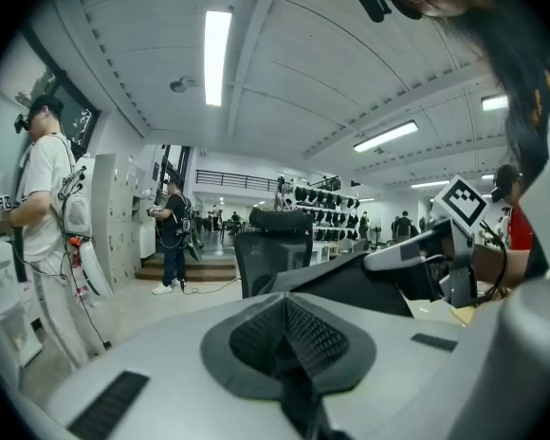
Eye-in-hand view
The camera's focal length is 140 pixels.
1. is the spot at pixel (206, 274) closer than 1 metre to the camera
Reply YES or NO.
NO
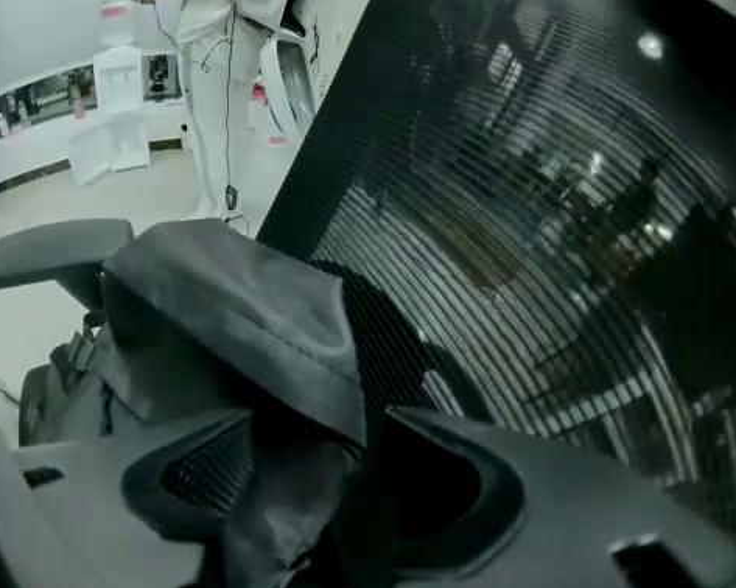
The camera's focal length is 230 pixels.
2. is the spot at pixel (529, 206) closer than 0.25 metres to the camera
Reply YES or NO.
YES
